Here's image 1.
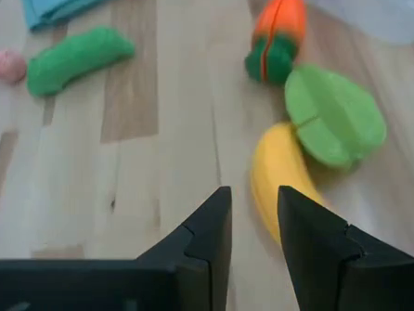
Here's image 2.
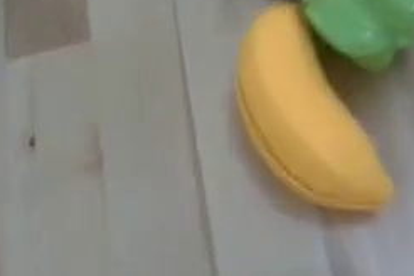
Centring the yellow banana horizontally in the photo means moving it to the left.
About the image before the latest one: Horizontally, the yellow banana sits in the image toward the right.
